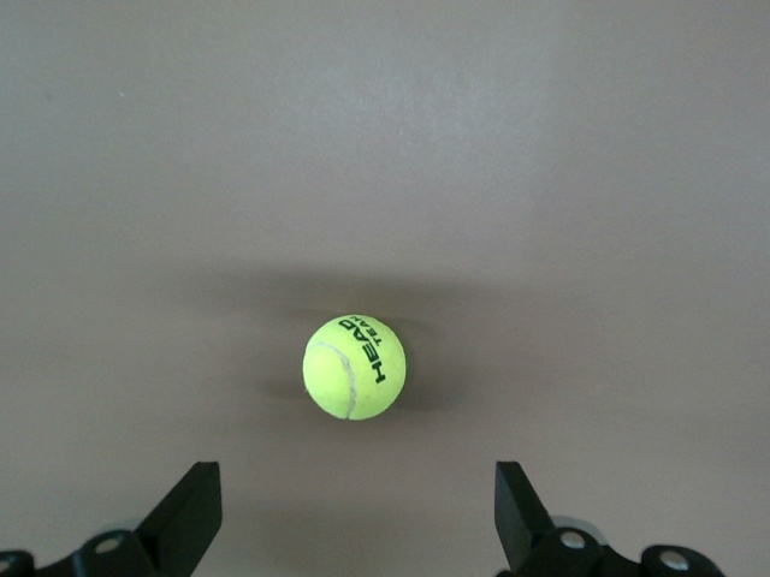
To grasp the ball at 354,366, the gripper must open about 0.065 m.
